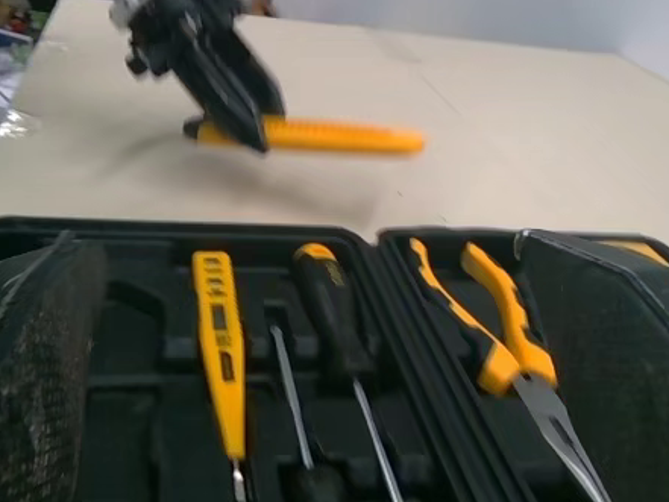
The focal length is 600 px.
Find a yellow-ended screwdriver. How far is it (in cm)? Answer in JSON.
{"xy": [220, 328], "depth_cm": 24.8}
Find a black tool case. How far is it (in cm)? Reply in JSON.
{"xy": [31, 429], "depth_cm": 6.5}
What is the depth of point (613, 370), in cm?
7.2
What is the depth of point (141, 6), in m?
0.309
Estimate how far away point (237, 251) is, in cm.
29.7
